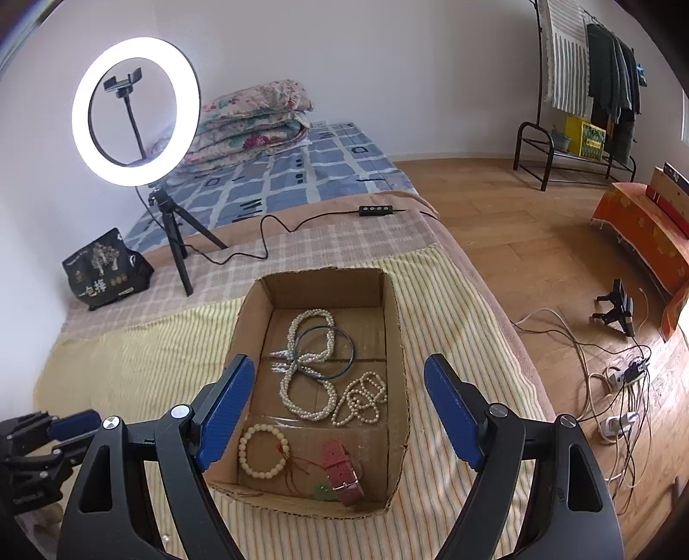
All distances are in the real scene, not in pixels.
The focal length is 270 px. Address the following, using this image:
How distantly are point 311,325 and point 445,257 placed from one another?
229mm

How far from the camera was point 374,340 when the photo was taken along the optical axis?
0.31m

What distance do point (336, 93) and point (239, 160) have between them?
2.447ft

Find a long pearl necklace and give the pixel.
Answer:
(302,401)

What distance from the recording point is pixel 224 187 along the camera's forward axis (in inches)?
32.30

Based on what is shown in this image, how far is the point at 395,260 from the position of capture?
0.41 meters

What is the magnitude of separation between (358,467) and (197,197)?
928 millimetres

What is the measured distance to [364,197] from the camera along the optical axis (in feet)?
1.90

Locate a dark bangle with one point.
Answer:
(347,345)

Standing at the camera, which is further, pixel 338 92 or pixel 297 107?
pixel 338 92

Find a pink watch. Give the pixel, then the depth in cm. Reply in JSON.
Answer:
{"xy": [342, 470], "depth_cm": 16.7}

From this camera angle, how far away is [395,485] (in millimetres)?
156

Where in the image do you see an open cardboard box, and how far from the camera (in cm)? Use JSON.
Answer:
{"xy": [398, 345], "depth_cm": 24.7}

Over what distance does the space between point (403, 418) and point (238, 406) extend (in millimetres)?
158

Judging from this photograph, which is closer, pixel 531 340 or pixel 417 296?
pixel 417 296

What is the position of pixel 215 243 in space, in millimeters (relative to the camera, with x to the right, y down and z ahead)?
(-254, -89, 498)

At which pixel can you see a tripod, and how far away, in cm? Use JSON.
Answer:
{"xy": [171, 224], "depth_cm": 39.7}

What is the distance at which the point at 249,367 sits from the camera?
10.6 cm

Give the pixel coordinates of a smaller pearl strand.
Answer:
[362, 401]

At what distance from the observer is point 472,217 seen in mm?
1046

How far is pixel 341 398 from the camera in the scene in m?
0.27

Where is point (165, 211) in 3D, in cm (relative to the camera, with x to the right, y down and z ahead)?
(-30.9, -13.4, 38.6)

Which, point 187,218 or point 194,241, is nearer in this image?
point 187,218
